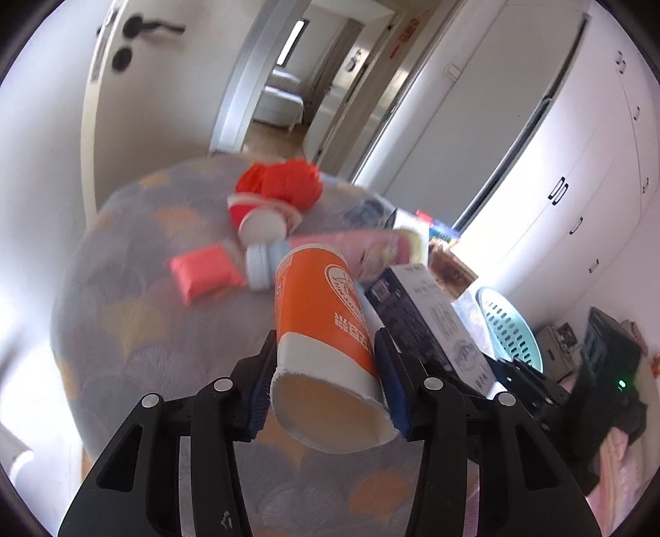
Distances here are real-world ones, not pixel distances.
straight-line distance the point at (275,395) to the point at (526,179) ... 97.0 cm
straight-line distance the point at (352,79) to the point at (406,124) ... 152.6 cm
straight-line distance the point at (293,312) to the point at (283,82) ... 482.0 cm
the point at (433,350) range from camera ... 16.6 cm
